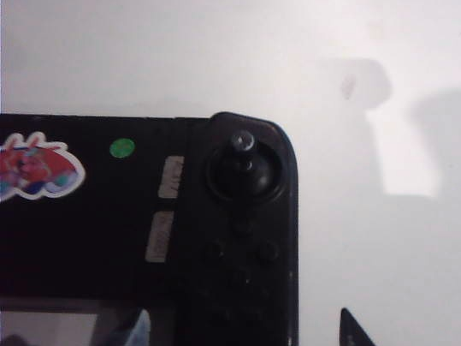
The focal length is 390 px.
The green light won't move. To reach it, does the remote control go up or down in the image?
=> up
From the gripper, is the green light toward the left or right edge of the image?
=> left
Are the gripper's fingertips right or left of the remote control from this viewpoint?
=> right
